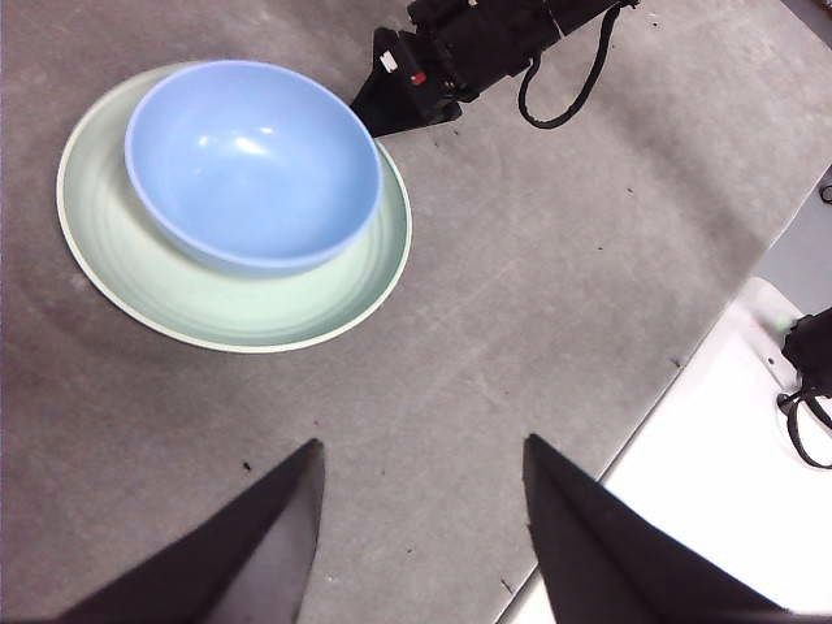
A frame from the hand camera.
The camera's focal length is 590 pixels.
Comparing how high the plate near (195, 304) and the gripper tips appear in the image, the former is higher.
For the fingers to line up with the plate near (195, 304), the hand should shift 13.0 centimetres left.
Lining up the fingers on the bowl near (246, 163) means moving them 11.7 centimetres left and 2.8 centimetres up.
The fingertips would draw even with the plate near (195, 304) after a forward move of 20.7 centimetres.
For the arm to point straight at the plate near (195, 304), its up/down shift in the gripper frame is 4.1 centimetres down.
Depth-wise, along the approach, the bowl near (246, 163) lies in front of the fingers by 28.8 centimetres.
